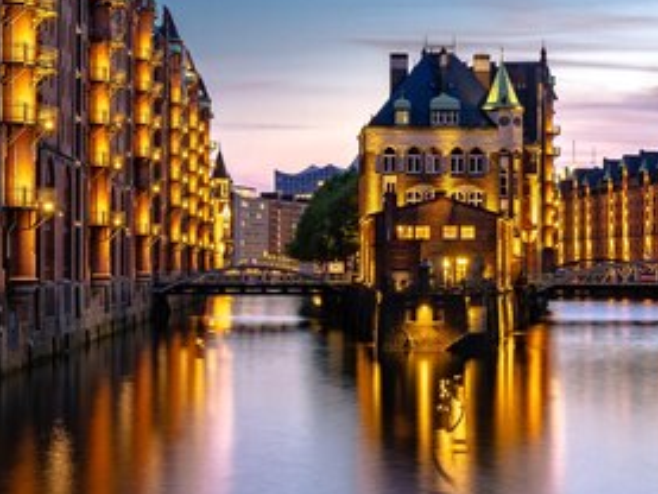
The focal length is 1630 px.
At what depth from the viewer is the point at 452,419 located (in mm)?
60673

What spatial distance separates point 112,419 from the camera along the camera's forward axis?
64916 millimetres

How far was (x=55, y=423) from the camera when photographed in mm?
62494

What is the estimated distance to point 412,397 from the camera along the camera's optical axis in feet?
243

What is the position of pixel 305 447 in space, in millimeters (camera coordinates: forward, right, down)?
(56496, -799, 6903)

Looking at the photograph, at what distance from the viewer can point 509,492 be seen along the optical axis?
4521 centimetres

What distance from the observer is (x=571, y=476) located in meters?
48.9

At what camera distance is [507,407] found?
69388 millimetres

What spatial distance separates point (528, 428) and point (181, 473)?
16.3 metres

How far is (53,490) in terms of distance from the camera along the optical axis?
4610 centimetres

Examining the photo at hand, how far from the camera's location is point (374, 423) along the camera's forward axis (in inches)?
2482

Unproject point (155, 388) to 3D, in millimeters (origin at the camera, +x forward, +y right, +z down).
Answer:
(79572, -8329, 6805)

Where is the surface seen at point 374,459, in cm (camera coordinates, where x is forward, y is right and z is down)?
(5284, 147, 686)

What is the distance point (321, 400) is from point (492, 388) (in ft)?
33.0
